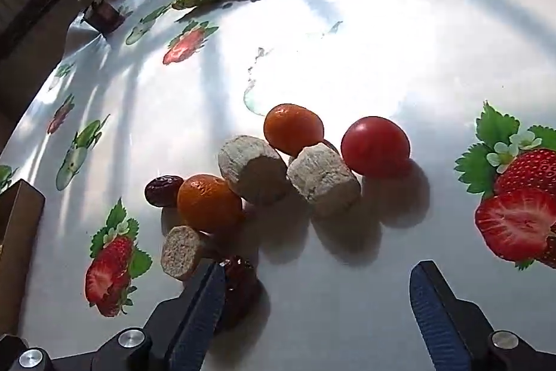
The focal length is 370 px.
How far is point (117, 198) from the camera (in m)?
0.27
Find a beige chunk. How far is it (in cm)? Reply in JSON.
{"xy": [319, 173], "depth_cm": 16.8}
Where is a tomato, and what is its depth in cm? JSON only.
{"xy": [375, 146], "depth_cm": 16.6}
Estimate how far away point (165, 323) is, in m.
0.08
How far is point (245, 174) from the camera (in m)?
0.18
